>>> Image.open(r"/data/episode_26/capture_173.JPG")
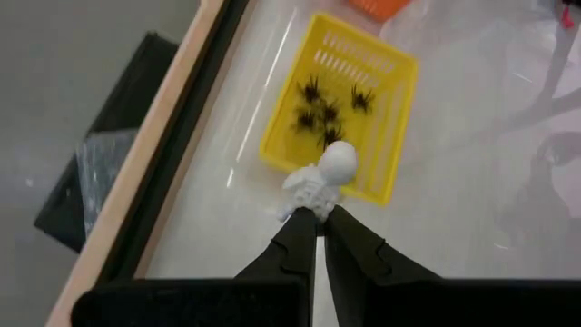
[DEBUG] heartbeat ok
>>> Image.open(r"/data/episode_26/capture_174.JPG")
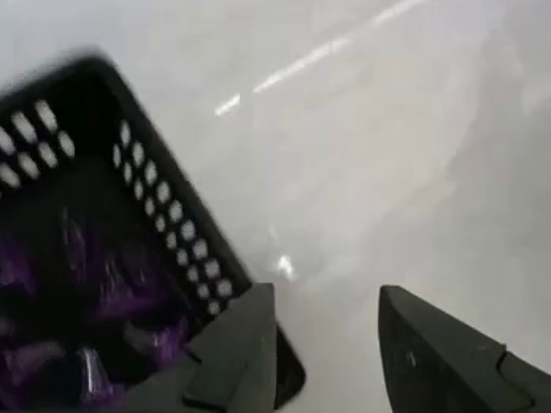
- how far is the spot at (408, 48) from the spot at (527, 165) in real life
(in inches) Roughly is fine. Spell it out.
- three inches
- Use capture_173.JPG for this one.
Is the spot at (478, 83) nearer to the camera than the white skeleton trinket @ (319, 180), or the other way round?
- the white skeleton trinket @ (319, 180)
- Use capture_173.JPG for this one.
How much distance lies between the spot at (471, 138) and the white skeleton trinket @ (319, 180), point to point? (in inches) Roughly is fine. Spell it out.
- thirteen inches
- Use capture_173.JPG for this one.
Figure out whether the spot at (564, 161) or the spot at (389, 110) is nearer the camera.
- the spot at (389, 110)
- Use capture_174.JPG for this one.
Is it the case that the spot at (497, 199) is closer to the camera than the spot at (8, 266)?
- nope
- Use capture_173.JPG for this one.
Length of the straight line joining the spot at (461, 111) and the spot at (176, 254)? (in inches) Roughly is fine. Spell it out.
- fourteen inches
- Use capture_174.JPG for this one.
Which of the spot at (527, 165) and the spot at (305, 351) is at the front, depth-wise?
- the spot at (305, 351)
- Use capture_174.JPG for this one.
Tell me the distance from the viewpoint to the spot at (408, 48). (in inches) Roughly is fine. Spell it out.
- nine inches
